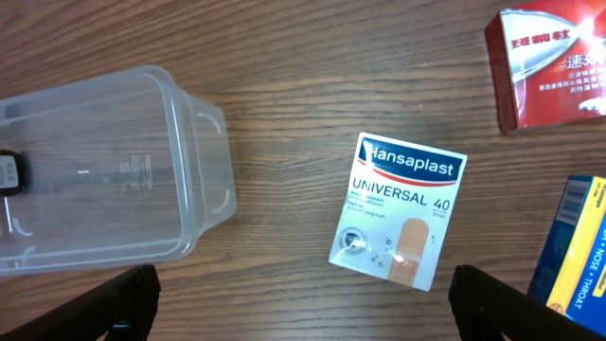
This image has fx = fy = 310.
The separation between the fingertips and the red box at pixel 545,34 measures 243 mm.
